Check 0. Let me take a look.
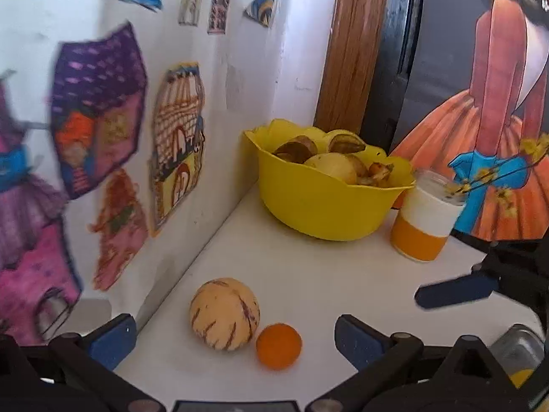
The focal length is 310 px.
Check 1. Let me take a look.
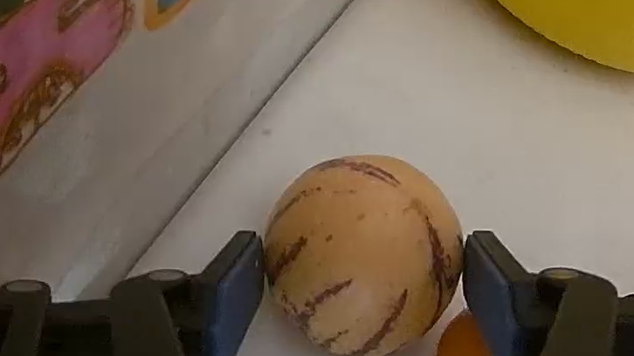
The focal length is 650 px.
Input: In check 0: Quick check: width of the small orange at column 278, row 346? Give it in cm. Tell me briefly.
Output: Probably around 3.5 cm.
